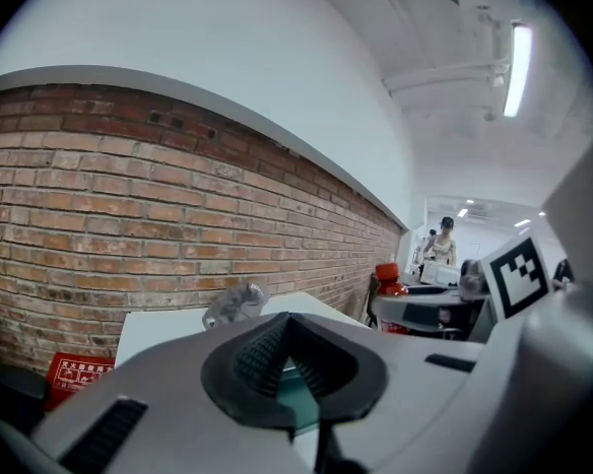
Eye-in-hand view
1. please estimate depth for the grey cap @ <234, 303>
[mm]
486 mm
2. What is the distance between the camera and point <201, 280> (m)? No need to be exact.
0.48 m
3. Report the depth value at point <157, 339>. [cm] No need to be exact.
27 cm
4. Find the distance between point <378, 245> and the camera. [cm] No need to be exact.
164 cm
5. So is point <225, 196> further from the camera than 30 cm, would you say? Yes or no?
Yes
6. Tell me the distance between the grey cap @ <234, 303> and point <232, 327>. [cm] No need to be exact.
48 cm
